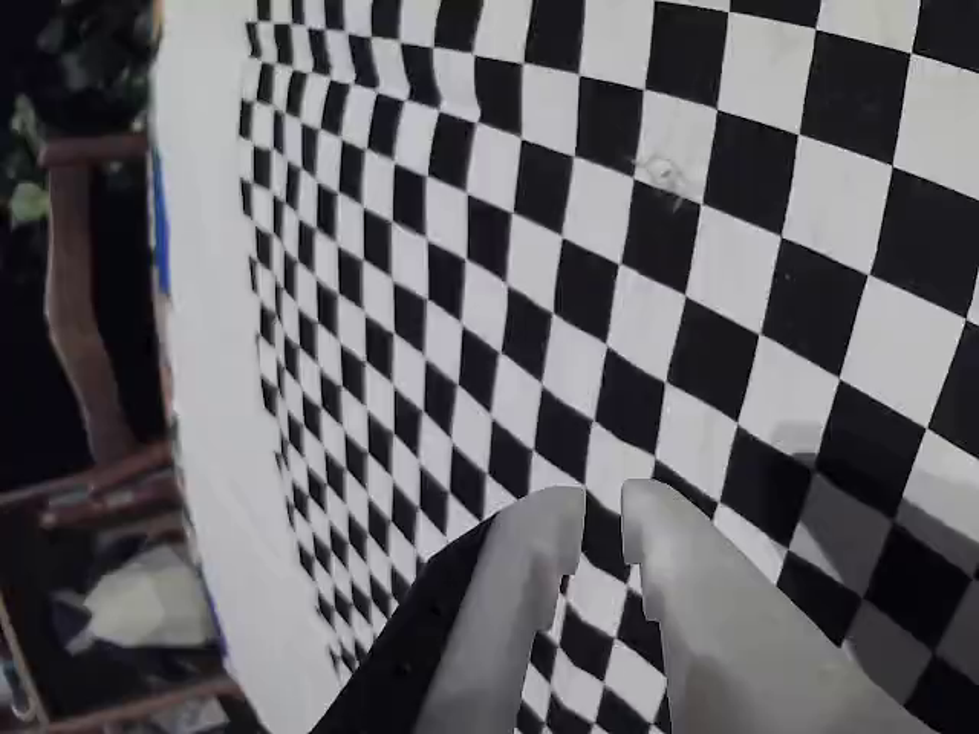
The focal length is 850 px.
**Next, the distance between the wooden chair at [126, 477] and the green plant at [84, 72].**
I get 19 inches.

